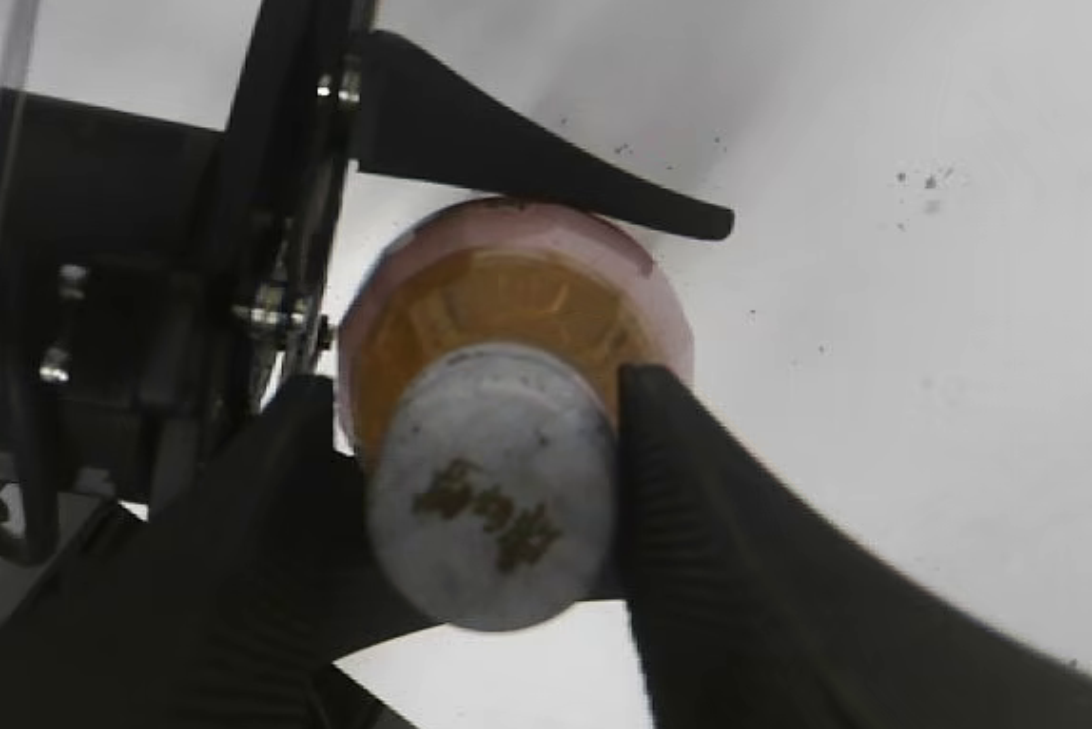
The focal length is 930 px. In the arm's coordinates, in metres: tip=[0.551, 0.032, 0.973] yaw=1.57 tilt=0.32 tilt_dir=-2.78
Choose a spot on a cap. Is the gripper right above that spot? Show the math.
Cap: at (487, 511)
Where the gripper would land: (478, 441)
Error right in the image ~ 0.003 m
Error up in the image ~ -0.002 m
Image right, in the arm's axes = (cos(yaw), sin(yaw)) = (cos(1.57), sin(1.57)) = (0.001, 1.000)
Image up, in the arm's axes = (-sin(yaw), cos(yaw)) = (-1.000, 0.001)
Move = error right * image right + error up * image up = 0.003 * (0.001, 1.000) + (-0.002) * (-1.000, 0.001) = (0.002, 0.003) m
Target = tip + move = (0.551, 0.032) + (0.002, 0.003) = (0.553, 0.035) m
Distance to move = sqrt(0.002**2 + 0.003**2) = 0.004 m
Lined up (within 0.02 m)? 0.004 < 0.02, so yes
